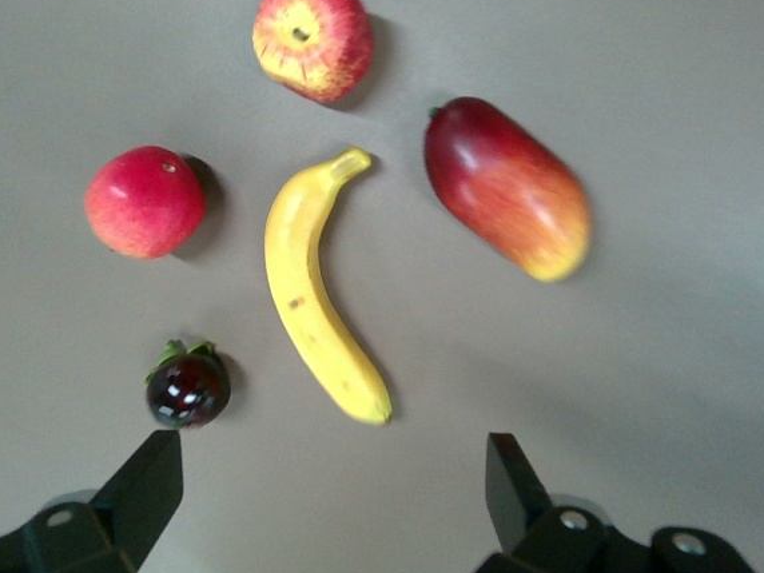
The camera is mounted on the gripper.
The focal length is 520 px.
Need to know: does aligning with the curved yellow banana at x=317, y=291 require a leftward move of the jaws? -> yep
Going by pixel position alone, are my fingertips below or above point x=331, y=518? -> above
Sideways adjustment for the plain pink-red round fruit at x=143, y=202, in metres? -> left by 0.137
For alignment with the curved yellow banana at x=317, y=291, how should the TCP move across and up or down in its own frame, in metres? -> left by 0.024 and up by 0.025
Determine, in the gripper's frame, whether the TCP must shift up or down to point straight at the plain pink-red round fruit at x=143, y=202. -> up
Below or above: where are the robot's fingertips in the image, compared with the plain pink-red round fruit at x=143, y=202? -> below
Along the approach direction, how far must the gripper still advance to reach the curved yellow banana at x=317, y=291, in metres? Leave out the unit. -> 0.197
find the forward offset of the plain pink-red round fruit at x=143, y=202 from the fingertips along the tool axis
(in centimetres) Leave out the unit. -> 18.3
